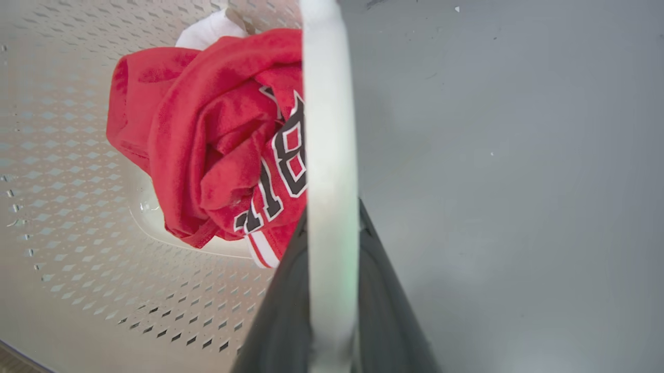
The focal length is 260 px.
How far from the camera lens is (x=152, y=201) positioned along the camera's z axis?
30.1 centimetres

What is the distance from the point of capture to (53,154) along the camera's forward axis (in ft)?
0.808

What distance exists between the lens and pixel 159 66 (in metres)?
0.182

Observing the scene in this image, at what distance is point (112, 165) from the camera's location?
0.287m

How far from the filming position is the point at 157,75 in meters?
0.181
